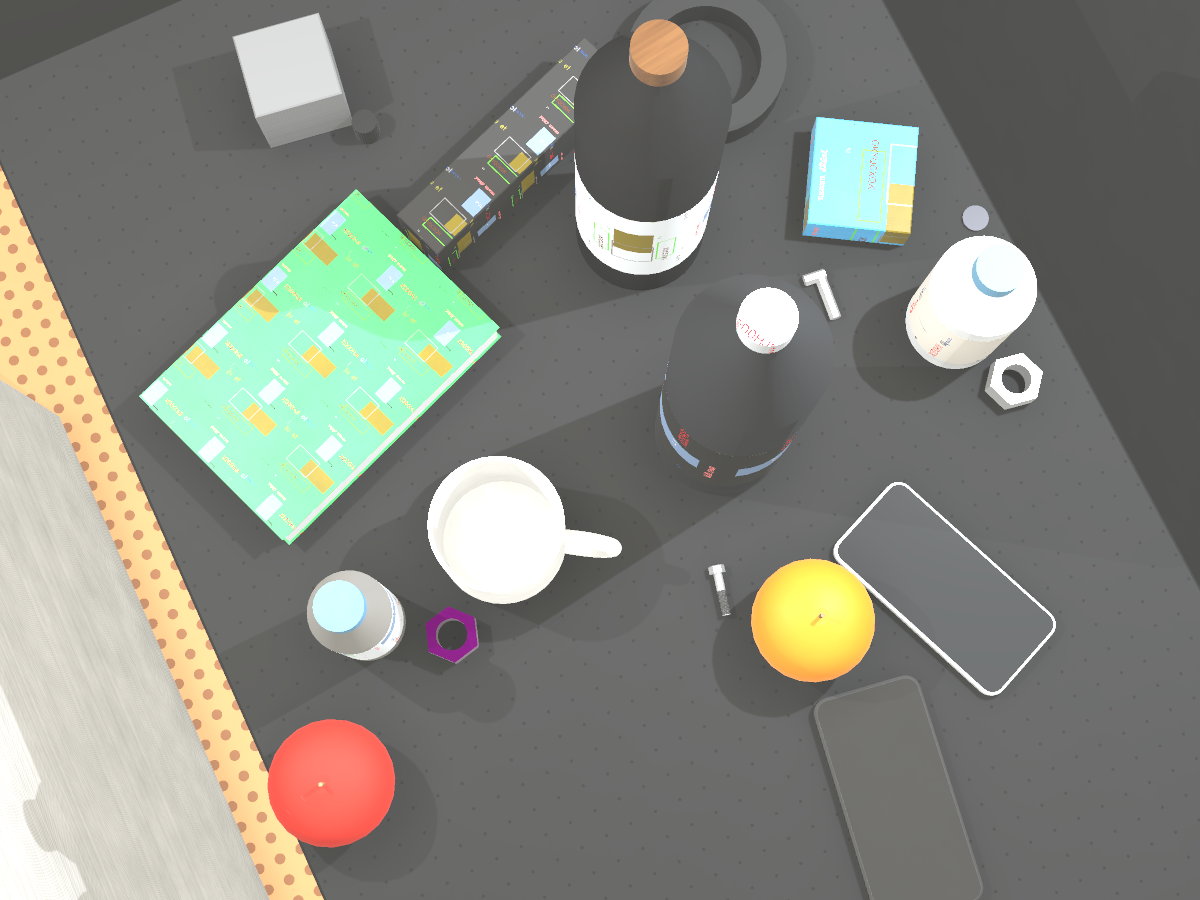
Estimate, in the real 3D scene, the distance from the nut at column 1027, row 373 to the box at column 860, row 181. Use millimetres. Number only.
172

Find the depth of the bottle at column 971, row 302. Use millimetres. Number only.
1054

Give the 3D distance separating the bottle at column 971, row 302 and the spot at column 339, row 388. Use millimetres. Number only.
412

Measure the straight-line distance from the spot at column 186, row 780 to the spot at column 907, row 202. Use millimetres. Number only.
1017

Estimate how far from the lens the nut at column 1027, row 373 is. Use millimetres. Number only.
1149

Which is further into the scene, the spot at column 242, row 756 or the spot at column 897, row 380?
spot at column 242, row 756

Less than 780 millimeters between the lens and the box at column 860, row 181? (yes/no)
No

